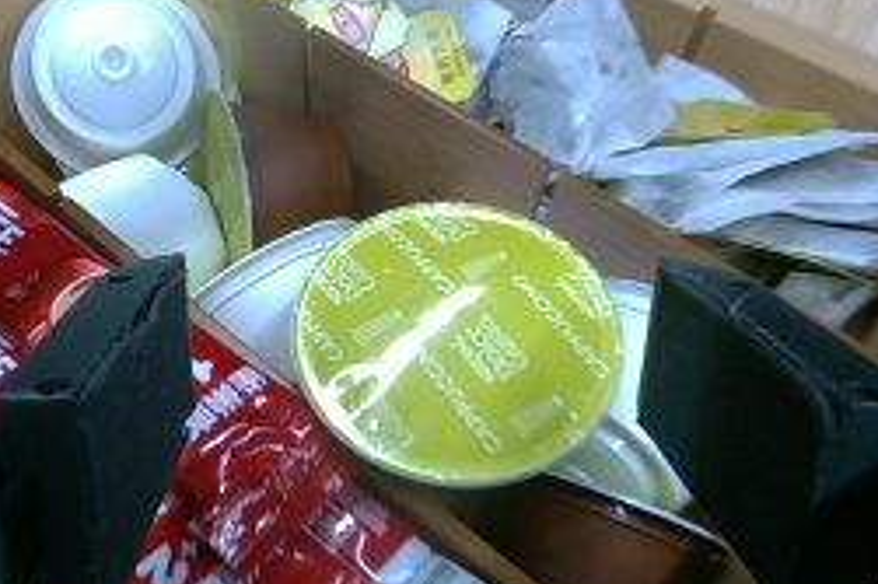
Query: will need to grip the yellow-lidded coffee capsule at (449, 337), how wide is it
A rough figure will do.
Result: Roughly 2 inches
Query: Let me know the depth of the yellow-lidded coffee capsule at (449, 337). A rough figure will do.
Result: Roughly 5 inches
